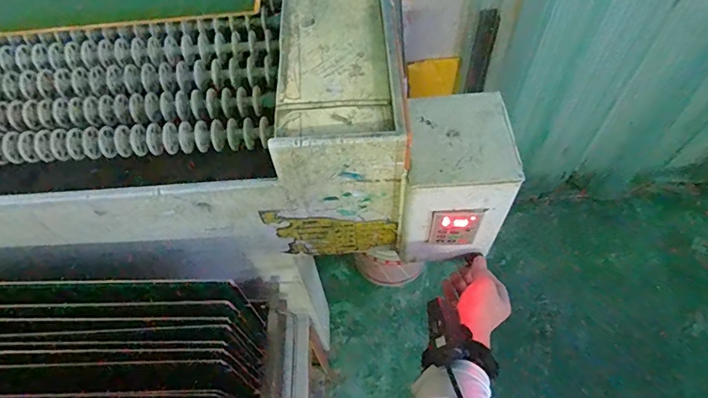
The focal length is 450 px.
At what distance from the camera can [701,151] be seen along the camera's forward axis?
5.235 ft

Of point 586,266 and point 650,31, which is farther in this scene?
point 586,266

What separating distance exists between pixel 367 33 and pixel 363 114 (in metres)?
0.137

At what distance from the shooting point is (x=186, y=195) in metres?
0.525

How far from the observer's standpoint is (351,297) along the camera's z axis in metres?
1.516

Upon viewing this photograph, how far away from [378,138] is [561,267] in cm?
133.2

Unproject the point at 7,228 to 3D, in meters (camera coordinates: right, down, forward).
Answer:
(-0.441, 0.037, 0.573)

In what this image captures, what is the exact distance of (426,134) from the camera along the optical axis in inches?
20.74

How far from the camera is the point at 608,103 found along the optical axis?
1.308m

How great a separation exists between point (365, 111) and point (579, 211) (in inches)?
54.85

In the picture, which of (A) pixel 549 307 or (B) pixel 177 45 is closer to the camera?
(B) pixel 177 45

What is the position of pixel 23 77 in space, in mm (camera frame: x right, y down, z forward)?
(-461, -170, 629)

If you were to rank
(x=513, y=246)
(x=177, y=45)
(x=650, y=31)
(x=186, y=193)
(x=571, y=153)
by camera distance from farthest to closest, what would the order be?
(x=513, y=246), (x=571, y=153), (x=650, y=31), (x=177, y=45), (x=186, y=193)

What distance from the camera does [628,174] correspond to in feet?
5.278

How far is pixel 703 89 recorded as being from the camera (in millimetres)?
1276

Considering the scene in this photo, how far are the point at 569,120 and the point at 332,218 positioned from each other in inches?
42.21

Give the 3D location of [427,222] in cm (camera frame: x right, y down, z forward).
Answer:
(9.2, 3.0, 56.3)

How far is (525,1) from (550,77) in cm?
27.2

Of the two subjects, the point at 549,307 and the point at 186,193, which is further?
the point at 549,307

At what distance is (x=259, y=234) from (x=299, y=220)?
6.9 cm

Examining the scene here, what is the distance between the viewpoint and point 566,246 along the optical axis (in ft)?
5.194

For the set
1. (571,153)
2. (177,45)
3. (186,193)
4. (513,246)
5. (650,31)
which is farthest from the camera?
(513,246)

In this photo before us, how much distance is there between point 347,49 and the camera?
0.545 meters
